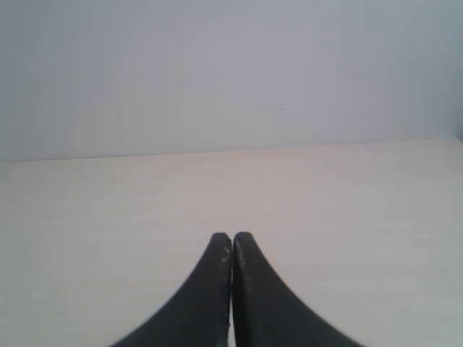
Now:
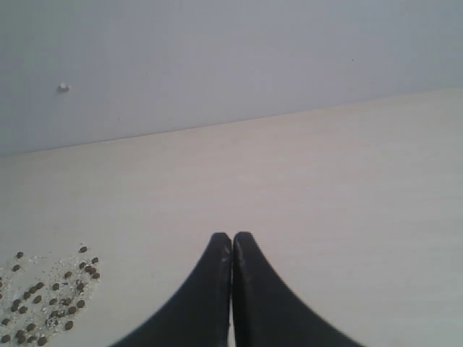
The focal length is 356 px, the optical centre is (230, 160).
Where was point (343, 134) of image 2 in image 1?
[265, 177]
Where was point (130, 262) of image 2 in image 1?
[31, 298]
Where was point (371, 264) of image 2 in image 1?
hidden
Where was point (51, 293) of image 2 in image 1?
out of view
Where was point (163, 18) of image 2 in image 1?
[100, 45]
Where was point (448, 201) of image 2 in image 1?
[349, 247]
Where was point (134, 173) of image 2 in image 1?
[48, 200]
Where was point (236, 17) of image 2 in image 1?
[175, 56]
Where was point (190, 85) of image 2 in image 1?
[122, 114]
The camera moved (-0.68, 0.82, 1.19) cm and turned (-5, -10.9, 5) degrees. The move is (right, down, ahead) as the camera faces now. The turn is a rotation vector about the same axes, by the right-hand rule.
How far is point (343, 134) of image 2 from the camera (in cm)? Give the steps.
Same point in image 1: (265, 177)
Lens distortion: small
Without the rotation = (265, 177) rotated by (5, 10.9, -5) degrees = (336, 140)
Disparity in x = 336 - 343 = -7 px, too small to triangulate
Estimated depth ≈ 56.6 cm
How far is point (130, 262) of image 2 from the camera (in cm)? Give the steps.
Same point in image 1: (31, 298)
Lens distortion: small
Without the rotation = (31, 298) rotated by (5, 10.9, -5) degrees = (126, 266)
Disparity in x = 126 - 130 = -4 px, too small to triangulate
Estimated depth ≈ 41.9 cm
